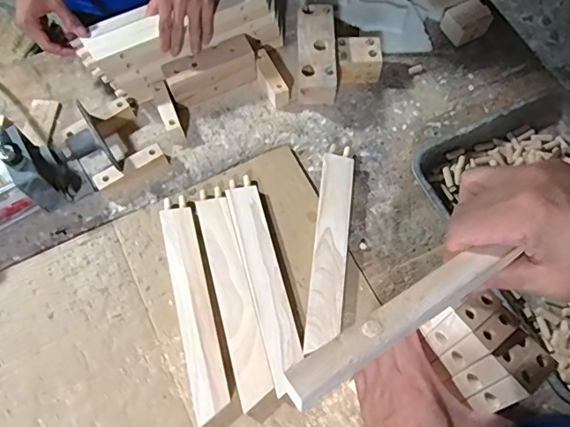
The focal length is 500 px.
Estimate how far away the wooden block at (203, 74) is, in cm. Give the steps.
Edges: (169, 89), (255, 55)
Physical size ≈ 14.9 cm
Size in the image = √((255 - 169)² + (89 - 55)²) = 92 px
Distance = focal length × physical size / size in the image = 500 × 14.9 / 92 = 81.0 cm
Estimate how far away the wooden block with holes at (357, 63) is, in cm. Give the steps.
Edges: (359, 36), (359, 84)
Physical size ≈ 7.7 cm
Size in the image = 84 - 36 = 48 px
Distance = focal length × physical size / size in the image = 500 × 7.7 / 48 = 80.2 cm
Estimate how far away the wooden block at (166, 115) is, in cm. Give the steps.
Edges: (155, 82), (180, 142)
Physical size ≈ 10.1 cm
Size in the image = √((180 - 155)² + (142 - 82)²) = 65 px
Distance = focal length × physical size / size in the image = 500 × 10.1 / 65 = 77.7 cm
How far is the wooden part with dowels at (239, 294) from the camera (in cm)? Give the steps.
Edges: (209, 200), (264, 418)
Physical size ≈ 30.2 cm
Size in the image = √((264 - 209)² + (418 - 200)²) = 225 px
Distance = focal length × physical size / size in the image = 500 × 30.2 / 225 = 67.1 cm
